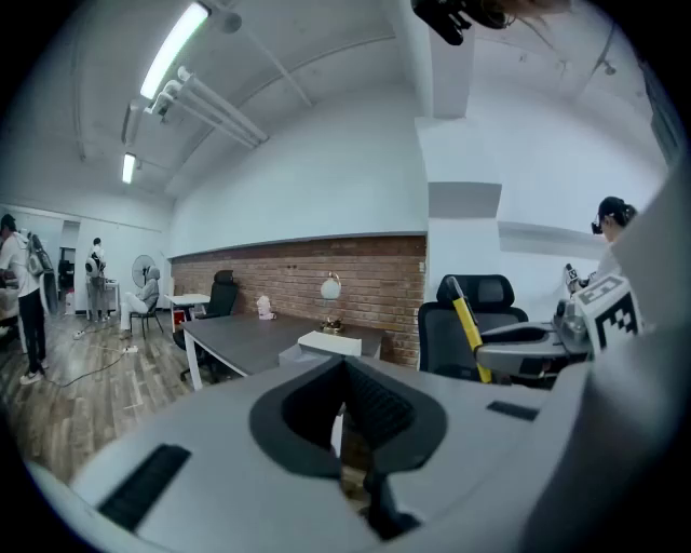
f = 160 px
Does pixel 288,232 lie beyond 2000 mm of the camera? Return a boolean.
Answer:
False
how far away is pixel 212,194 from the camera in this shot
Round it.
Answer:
I'd say 200 cm.
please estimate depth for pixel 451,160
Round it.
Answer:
Close to 67 cm.
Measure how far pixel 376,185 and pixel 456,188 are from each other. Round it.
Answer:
I'd say 54 cm.
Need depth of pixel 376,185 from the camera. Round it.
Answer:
About 105 cm.
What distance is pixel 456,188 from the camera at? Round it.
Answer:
About 69 cm from the camera.
